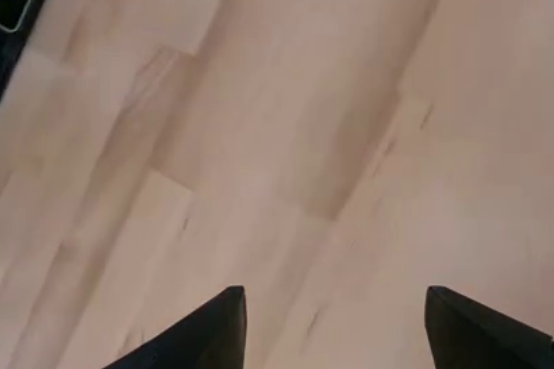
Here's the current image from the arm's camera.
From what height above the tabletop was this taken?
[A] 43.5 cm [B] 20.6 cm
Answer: B
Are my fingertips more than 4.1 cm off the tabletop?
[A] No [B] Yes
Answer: B
